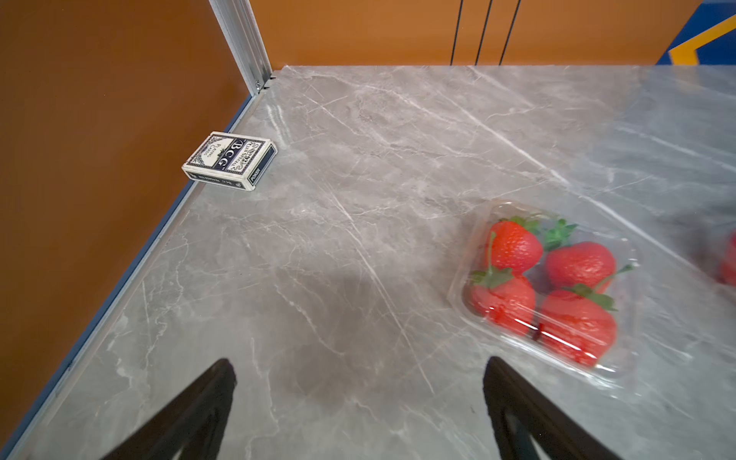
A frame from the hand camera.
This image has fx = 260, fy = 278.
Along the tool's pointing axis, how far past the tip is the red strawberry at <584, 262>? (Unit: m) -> ~0.083 m.
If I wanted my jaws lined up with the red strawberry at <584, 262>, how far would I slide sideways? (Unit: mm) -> Right: 151 mm.
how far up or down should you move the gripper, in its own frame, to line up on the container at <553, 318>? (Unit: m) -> Down: 0.029 m.
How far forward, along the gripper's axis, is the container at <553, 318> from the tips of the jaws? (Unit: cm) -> ~5.3 cm.
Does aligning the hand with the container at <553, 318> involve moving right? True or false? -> True.
